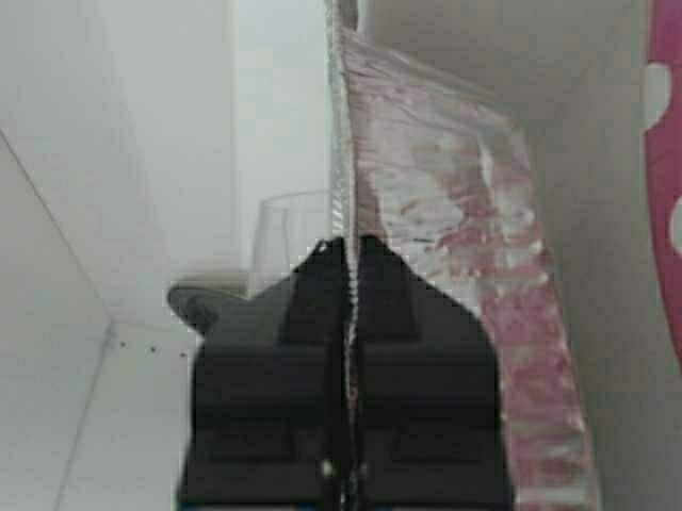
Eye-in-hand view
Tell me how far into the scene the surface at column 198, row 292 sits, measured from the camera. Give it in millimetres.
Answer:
557
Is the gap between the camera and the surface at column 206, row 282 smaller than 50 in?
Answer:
Yes
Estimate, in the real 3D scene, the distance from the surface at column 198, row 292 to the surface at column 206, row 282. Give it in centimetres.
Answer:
1.2
